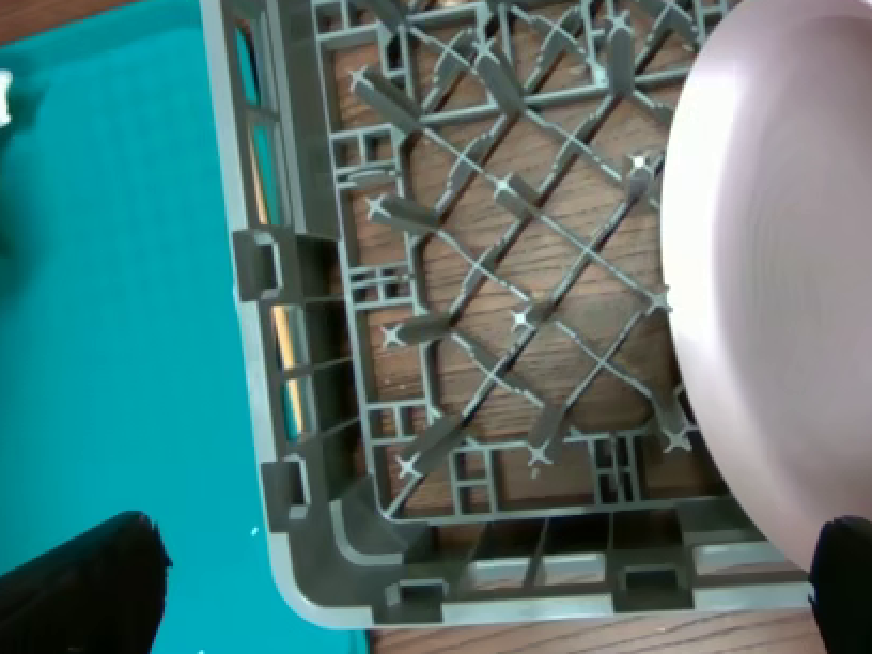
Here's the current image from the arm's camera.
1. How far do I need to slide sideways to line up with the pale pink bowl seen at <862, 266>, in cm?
With respect to the gripper tips, the lateral displacement of the pale pink bowl seen at <862, 266> is 11.7 centimetres right.
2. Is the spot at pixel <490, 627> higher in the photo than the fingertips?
No.
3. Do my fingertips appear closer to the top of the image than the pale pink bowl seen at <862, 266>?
No.
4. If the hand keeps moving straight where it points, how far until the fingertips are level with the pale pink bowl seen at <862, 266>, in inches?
In the gripper's forward direction, the gap from the tips to the pale pink bowl seen at <862, 266> measures 5.1 inches.
